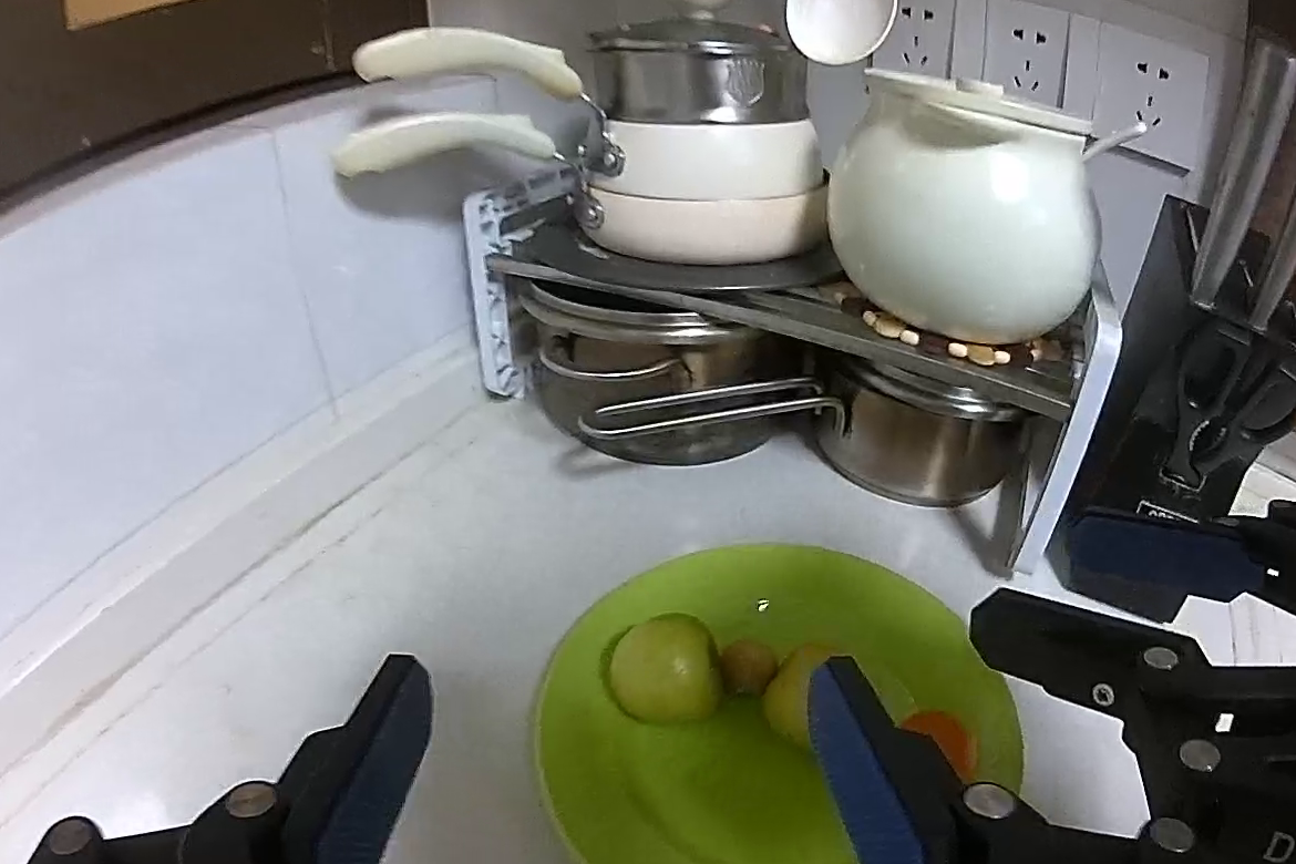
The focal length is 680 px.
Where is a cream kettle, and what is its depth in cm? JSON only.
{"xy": [962, 211], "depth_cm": 26.4}
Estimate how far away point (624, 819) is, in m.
0.251
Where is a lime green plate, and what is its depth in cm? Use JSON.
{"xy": [710, 831], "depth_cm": 25.2}
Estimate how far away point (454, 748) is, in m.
0.292
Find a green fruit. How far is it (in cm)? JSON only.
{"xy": [660, 666], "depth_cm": 27.4}
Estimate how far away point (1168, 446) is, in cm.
28.0
